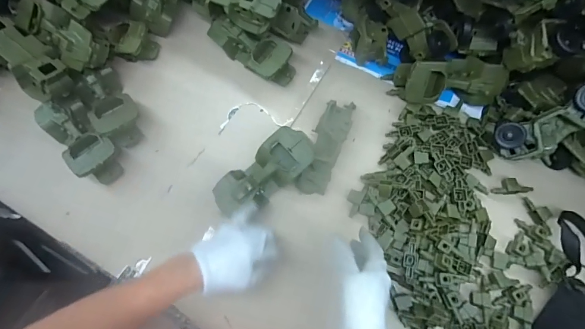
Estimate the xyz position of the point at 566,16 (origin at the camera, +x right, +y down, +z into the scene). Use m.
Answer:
(0.416, -0.225, 0.519)

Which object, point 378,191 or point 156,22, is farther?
point 156,22

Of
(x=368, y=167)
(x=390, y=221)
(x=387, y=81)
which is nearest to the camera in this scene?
(x=390, y=221)

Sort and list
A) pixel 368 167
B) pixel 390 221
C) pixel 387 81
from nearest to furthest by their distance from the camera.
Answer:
pixel 390 221 → pixel 368 167 → pixel 387 81

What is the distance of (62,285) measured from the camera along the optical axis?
2.066 ft

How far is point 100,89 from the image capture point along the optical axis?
609 millimetres

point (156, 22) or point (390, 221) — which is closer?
point (390, 221)

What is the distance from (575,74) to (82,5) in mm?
819

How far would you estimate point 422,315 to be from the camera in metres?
0.51

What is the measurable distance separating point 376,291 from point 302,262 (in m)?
0.23

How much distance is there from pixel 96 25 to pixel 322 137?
0.53m

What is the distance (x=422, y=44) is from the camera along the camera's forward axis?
61.3 centimetres

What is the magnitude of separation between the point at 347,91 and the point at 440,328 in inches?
17.00

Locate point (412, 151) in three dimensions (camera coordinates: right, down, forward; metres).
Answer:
(0.206, -0.022, 0.582)

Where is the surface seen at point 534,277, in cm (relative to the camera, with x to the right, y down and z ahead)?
(38.0, 17.8, 54.1)

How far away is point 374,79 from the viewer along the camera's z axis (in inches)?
26.32

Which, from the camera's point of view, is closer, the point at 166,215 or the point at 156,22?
the point at 166,215

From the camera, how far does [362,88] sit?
664mm

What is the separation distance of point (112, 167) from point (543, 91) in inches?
29.78

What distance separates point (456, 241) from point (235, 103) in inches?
18.11

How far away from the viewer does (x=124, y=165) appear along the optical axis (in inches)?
23.69

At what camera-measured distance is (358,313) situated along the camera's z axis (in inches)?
14.23

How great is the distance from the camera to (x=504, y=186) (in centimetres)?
58.8
